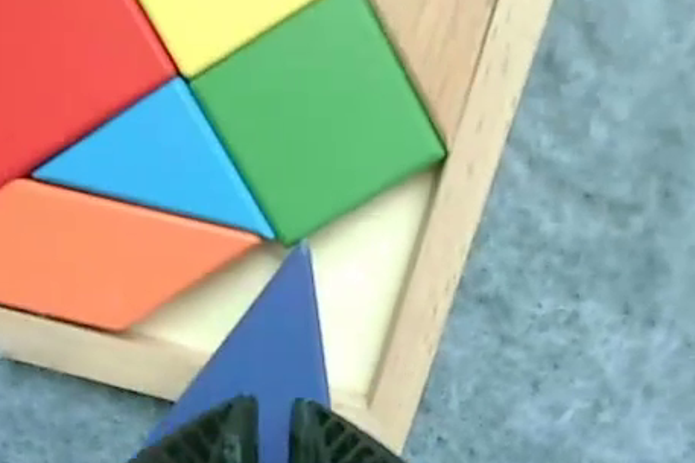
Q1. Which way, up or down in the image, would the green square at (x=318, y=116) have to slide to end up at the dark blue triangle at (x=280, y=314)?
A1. down

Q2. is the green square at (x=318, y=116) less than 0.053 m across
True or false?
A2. true

